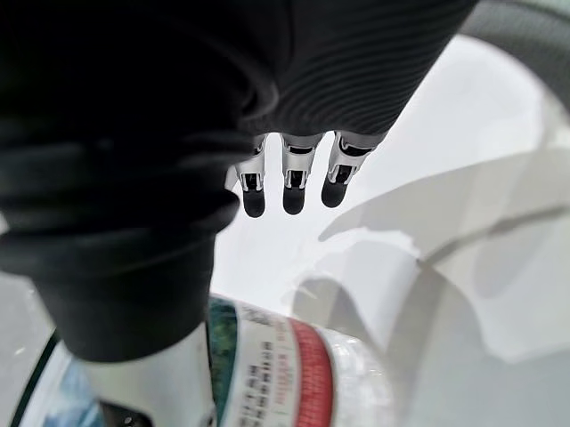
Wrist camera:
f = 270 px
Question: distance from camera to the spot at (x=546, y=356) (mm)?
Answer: The spot at (x=546, y=356) sits about 99 millimeters away.

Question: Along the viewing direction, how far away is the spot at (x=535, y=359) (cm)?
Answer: It's about 10.0 centimeters away.

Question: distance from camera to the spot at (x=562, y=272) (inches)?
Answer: It's roughly 4.2 inches from the lens.

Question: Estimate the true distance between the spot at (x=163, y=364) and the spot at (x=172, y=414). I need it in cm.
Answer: Around 1.6 centimeters.

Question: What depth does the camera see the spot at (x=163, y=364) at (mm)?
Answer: I'd estimate 64 millimeters.

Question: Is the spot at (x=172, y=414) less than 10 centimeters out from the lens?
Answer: yes

